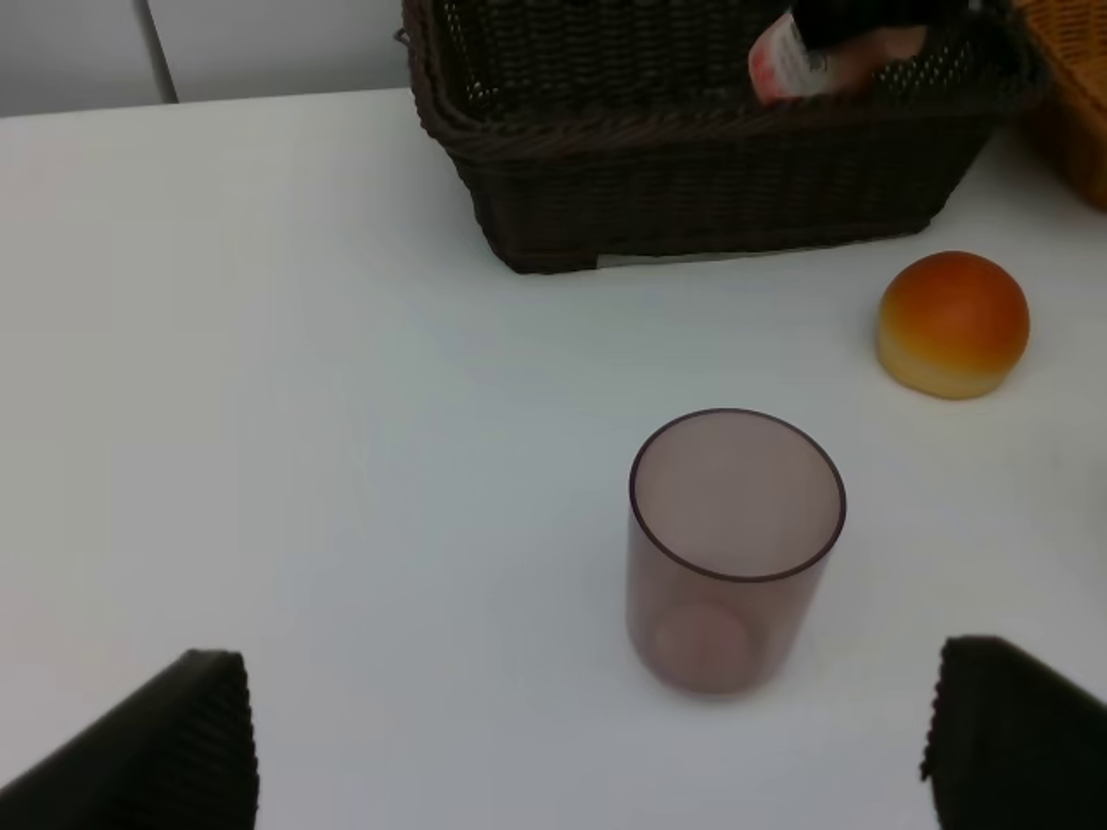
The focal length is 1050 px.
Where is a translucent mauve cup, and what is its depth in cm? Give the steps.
Position in the image: (735, 545)
Opposite edges: (731, 695), (740, 409)
Size in the image = sqrt((740 - 731)**2 + (695 - 409)**2) = 286 px
Actual size ~ 10.4 cm
Distance = focal length * actual size / size in the image = 1050 * 10.4 / 286 = 38.2 cm
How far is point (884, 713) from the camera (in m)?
0.387
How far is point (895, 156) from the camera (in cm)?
49.1
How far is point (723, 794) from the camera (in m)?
0.368
